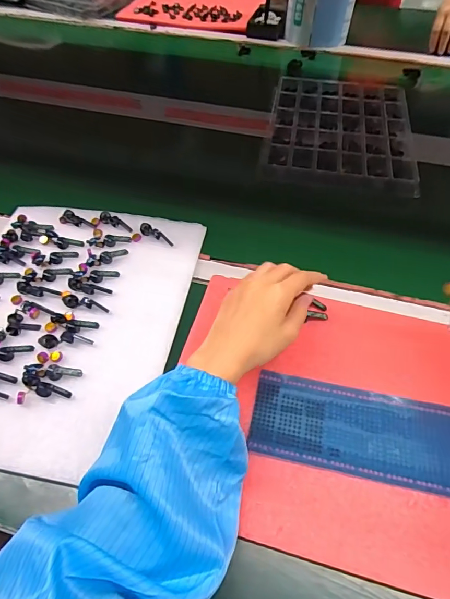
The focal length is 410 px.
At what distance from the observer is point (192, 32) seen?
985 millimetres

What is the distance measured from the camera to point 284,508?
1.146 feet

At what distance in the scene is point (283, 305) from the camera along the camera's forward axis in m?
0.364

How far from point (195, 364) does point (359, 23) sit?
4.323ft

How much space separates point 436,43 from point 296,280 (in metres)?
0.874

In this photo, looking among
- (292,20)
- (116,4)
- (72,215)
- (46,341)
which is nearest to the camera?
(46,341)

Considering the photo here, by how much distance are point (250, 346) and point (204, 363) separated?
0.042 meters

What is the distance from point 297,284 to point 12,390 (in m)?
0.298

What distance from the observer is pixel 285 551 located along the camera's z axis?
0.331 meters

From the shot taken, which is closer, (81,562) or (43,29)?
(81,562)

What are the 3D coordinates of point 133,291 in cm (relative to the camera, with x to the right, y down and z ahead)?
(-10.9, -0.9, 48.6)

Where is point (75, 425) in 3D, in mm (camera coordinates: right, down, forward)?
(-140, 119, 384)

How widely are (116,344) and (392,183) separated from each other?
1.531 feet

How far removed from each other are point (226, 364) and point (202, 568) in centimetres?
14.7

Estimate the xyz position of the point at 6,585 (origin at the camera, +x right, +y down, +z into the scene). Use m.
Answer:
(-0.143, 0.187, 0.268)

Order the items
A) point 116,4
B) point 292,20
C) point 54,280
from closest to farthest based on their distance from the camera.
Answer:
1. point 54,280
2. point 292,20
3. point 116,4

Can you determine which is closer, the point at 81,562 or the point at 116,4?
the point at 81,562

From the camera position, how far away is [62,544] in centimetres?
26.7

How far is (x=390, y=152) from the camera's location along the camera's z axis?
25.64 inches

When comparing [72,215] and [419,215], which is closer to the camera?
[72,215]

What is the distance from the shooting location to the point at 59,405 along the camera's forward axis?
1.300ft

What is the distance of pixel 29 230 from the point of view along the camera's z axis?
53.9 cm

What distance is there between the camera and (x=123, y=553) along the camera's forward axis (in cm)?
29.0
